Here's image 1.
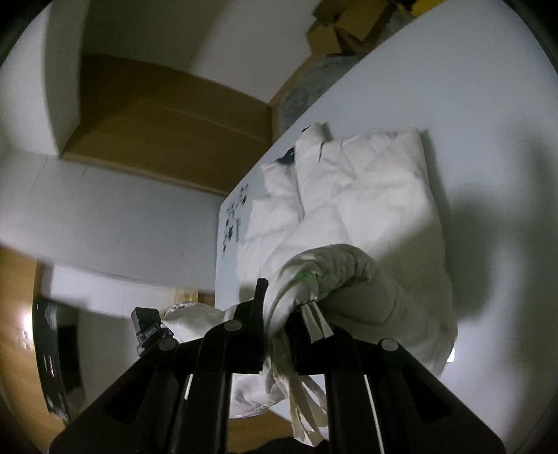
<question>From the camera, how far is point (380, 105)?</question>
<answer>0.30 meters.</answer>
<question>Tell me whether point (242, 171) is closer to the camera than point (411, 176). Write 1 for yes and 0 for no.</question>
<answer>0</answer>
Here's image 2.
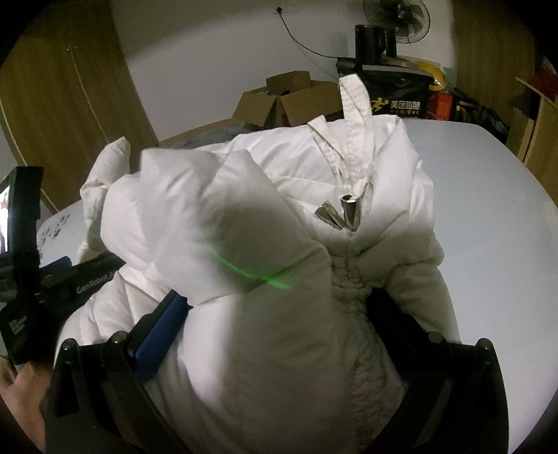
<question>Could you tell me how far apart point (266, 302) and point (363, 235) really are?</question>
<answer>0.05 meters.</answer>
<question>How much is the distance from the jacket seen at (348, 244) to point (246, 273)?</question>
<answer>0.05 meters.</answer>
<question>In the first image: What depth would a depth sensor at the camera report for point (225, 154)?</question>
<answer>1.26 meters.</answer>
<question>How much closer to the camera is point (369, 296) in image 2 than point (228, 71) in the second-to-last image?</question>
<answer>1.30 meters.</answer>
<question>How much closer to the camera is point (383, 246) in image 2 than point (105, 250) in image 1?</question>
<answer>0.60 meters.</answer>
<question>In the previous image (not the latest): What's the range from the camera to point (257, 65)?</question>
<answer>1.36 meters.</answer>
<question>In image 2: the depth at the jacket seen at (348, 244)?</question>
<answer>0.10 meters.</answer>
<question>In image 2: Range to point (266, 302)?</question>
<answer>0.08 meters.</answer>
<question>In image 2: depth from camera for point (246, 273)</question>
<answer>0.09 meters.</answer>
